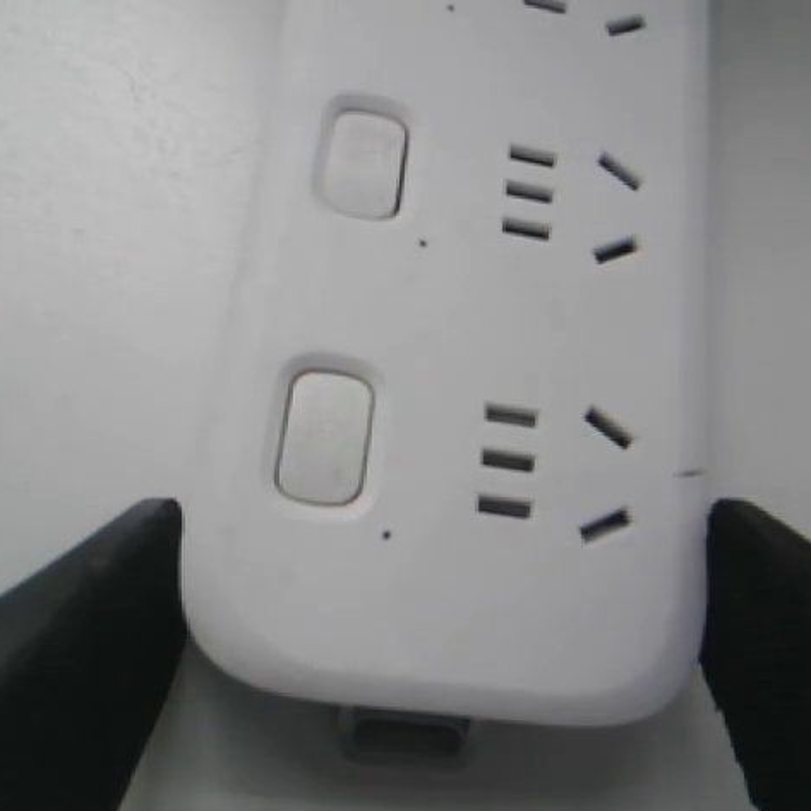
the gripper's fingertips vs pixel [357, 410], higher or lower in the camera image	Lower.
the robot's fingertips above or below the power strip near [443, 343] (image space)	Below.
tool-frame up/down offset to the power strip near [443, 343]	1.4 inches up.
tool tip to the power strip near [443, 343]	1.4 inches.
